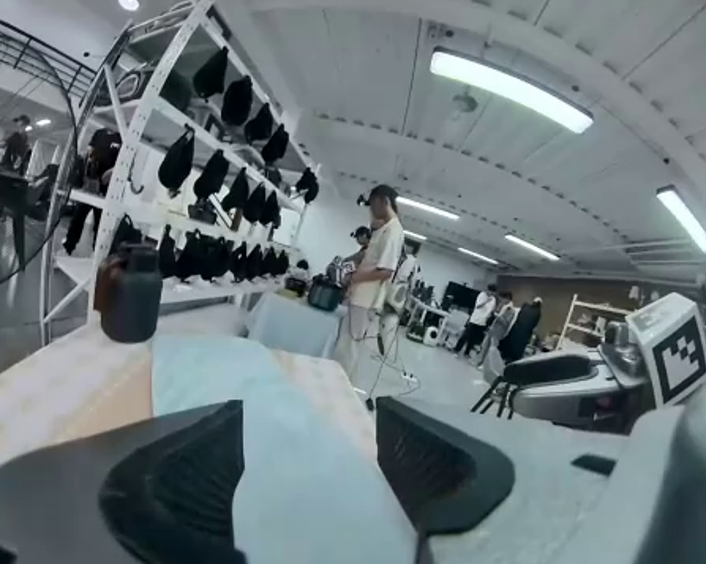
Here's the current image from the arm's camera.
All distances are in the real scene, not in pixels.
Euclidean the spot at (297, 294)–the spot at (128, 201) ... 150cm
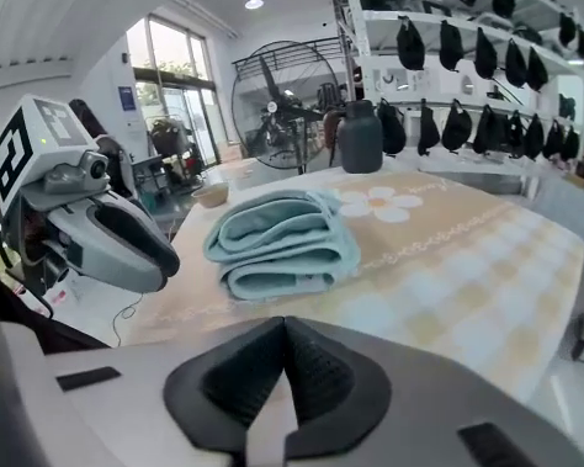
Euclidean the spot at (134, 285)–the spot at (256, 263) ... 11cm
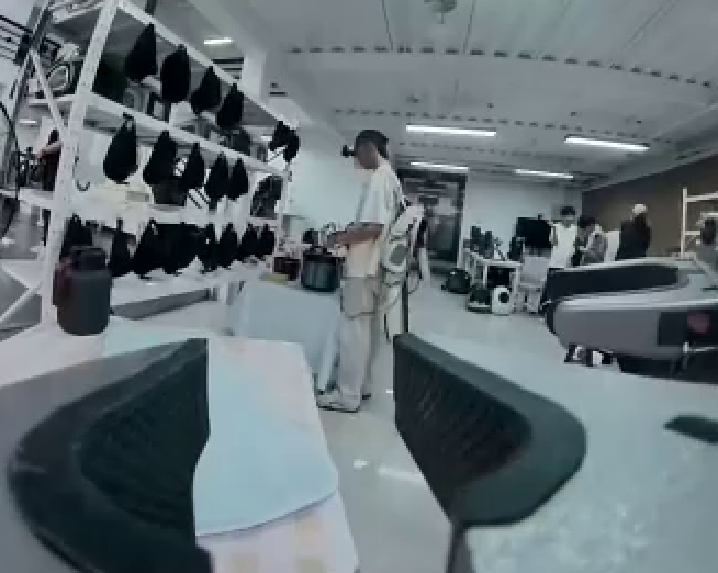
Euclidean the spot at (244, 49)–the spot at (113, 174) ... 239cm
